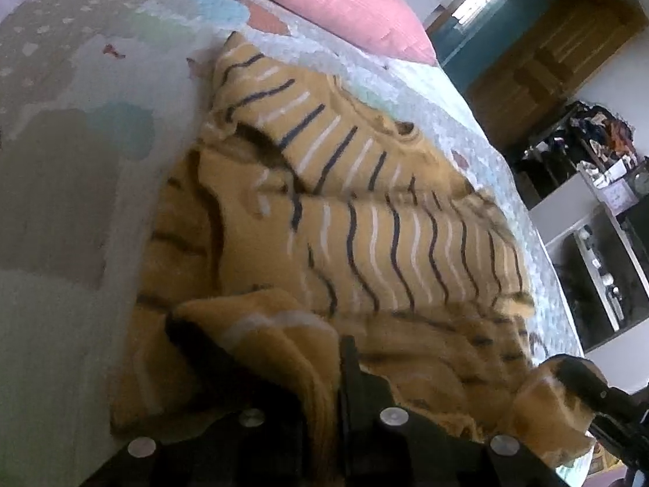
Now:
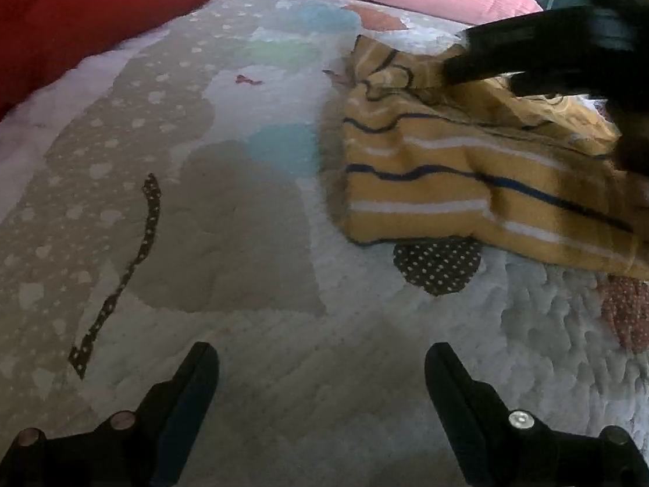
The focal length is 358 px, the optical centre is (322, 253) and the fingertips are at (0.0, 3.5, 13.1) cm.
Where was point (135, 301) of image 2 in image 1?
out of view
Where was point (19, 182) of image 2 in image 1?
out of view
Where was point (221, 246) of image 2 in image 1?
[35, 211]
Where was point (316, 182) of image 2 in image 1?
[135, 166]
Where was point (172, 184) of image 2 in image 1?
[12, 142]
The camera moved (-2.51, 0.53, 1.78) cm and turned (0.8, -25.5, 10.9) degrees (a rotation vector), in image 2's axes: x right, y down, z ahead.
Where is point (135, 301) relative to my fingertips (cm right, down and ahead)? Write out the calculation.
In image 1: out of view, so can't triangulate
Depth by eye ≈ 14.6 cm
Right of the camera ≈ -8.5 cm
Down from the camera ≈ 2.2 cm
From the fingertips = (right, down, depth) - fingertips = (-8.5, 2.2, 14.6) - (0.0, 3.5, 13.1) = (-8.5, -1.3, 1.5) cm
Between the fingers? no
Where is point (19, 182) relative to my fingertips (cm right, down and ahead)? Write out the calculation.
In image 1: out of view, so can't triangulate
Depth by eye ≈ 18.5 cm
Right of the camera ≈ -21.8 cm
Down from the camera ≈ -5.1 cm
From the fingertips = (right, down, depth) - fingertips = (-21.8, -5.1, 18.5) - (0.0, 3.5, 13.1) = (-21.8, -8.6, 5.4) cm
Between the fingers? no
